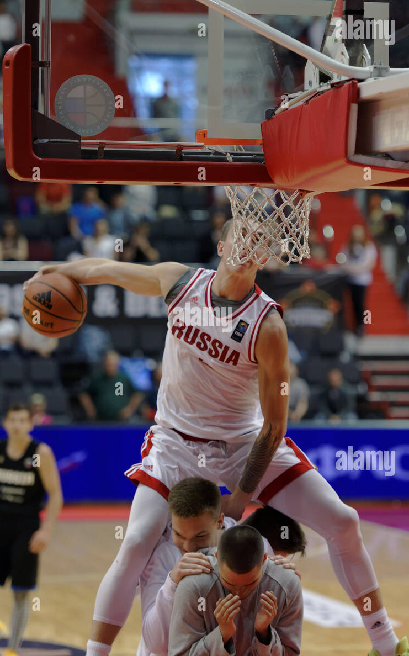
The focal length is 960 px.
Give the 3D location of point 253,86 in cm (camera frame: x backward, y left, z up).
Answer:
(-436, -22, 109)

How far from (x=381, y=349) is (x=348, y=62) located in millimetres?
9891

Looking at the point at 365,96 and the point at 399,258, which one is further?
the point at 399,258

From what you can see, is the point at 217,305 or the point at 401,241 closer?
the point at 217,305

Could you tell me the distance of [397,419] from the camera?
38.1 ft

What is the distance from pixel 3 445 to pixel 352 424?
18.5ft

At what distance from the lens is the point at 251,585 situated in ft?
13.2

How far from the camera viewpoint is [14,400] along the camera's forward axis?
10.6 metres

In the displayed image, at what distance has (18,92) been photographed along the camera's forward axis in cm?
404

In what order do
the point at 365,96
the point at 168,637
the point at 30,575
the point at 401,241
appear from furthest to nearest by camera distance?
the point at 401,241
the point at 30,575
the point at 168,637
the point at 365,96

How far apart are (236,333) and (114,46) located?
1.48 metres

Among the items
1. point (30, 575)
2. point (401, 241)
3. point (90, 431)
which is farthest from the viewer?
point (401, 241)

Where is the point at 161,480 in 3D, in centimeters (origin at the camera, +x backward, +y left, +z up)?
(-464, 21, -74)

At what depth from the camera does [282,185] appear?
4.14 meters

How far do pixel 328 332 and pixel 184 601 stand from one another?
7.98 meters

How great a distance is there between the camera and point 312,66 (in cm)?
418

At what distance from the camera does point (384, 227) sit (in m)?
13.7

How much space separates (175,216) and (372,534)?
4772mm

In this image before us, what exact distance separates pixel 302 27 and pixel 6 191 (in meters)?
8.68

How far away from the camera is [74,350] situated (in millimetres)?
11268

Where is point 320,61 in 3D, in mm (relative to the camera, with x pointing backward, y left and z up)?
(-3674, -443, 1017)

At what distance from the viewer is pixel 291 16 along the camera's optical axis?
4352 millimetres

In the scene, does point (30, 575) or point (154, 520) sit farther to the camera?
point (30, 575)
